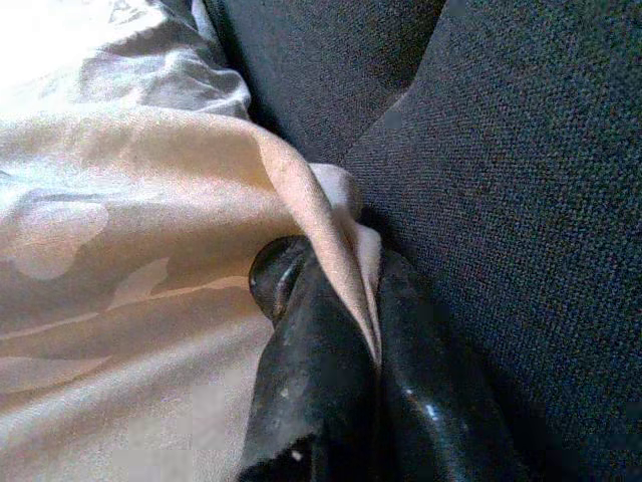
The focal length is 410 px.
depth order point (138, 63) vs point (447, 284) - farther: point (138, 63)
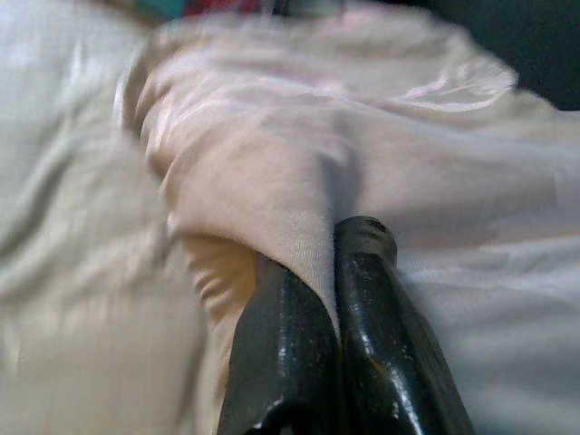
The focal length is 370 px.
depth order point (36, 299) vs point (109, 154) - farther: point (109, 154)
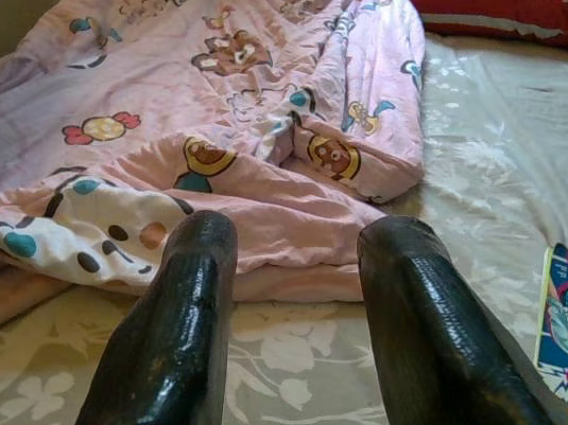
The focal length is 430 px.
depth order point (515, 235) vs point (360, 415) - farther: point (515, 235)
